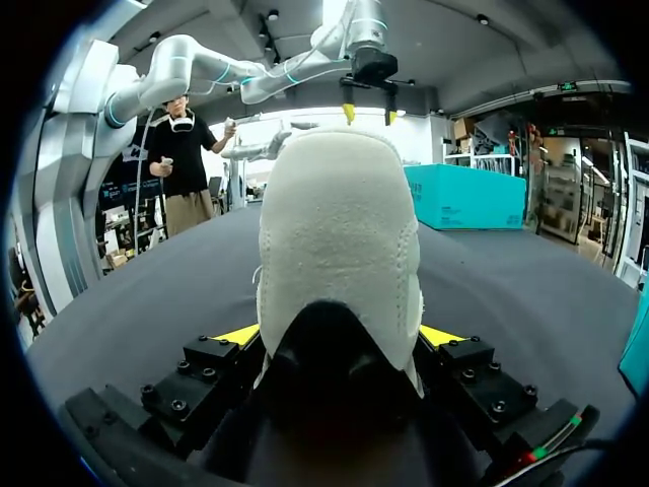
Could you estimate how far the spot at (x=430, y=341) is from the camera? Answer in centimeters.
9cm
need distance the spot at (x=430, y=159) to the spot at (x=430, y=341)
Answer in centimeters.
521cm
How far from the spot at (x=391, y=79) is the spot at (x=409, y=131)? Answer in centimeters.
137cm
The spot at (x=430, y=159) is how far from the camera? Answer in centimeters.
436cm
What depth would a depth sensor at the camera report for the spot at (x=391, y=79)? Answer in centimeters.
367cm
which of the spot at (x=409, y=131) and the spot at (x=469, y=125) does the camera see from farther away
The spot at (x=409, y=131)
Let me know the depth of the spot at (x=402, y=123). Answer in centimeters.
422cm
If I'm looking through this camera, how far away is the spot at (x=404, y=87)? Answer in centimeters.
381cm
